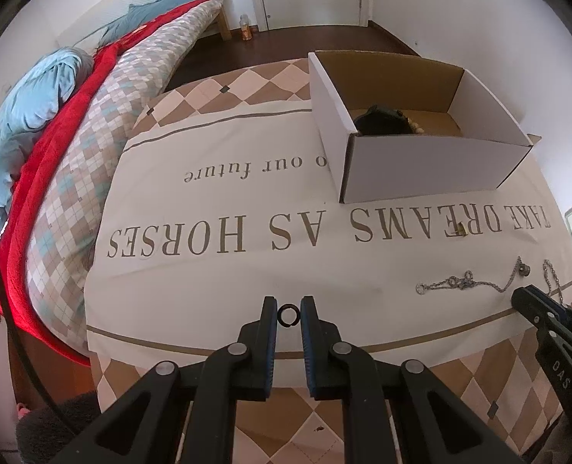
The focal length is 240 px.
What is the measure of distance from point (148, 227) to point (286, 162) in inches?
5.37

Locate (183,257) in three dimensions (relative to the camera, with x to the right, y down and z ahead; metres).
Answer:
(-0.080, 0.019, 0.171)

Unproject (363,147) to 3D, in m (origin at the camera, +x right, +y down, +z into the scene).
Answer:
(0.043, -0.047, 0.120)

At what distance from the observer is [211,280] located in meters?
0.161

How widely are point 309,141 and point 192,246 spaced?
0.454 feet

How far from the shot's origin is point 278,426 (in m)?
0.114

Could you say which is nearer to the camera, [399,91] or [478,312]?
[478,312]

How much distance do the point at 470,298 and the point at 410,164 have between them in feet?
0.362

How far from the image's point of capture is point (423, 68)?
0.546ft

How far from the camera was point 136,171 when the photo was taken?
8.72 inches

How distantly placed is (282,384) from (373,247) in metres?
0.112

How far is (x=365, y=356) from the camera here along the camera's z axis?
6.8 centimetres

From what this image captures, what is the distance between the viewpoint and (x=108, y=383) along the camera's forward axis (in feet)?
0.421

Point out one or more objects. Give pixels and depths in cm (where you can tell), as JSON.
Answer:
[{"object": "small black ring", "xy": [289, 307]}, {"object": "printed cloth", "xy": [227, 280], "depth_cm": 16.0}, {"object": "open white box", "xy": [419, 169], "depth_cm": 13.8}]

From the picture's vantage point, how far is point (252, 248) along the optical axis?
0.553ft

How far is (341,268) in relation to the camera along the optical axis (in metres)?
0.155

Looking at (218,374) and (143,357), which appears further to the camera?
(143,357)

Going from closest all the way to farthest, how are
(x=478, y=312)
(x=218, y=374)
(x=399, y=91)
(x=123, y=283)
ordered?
(x=218, y=374) → (x=478, y=312) → (x=123, y=283) → (x=399, y=91)
